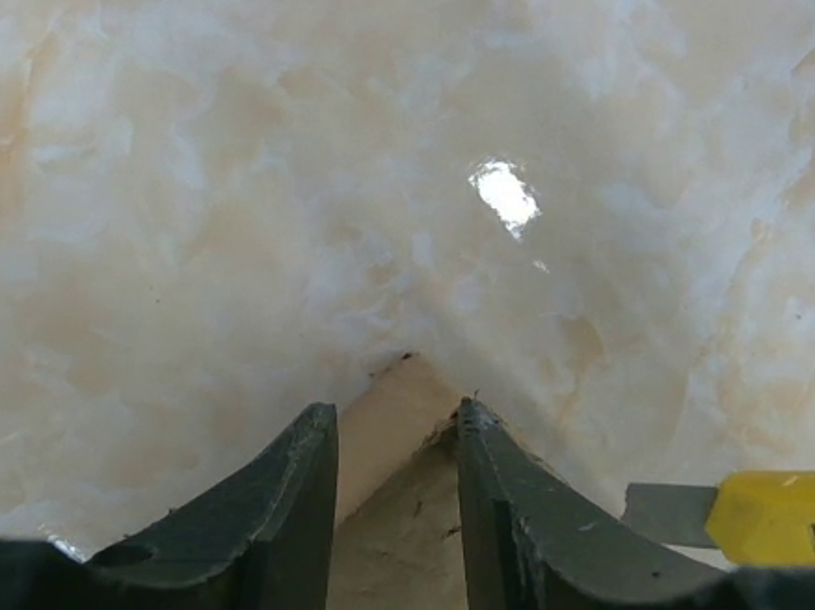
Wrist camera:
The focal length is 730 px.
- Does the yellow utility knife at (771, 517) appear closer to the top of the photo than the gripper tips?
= no
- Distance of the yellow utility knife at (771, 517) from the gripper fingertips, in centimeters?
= 7.1
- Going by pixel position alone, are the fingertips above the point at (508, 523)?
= yes
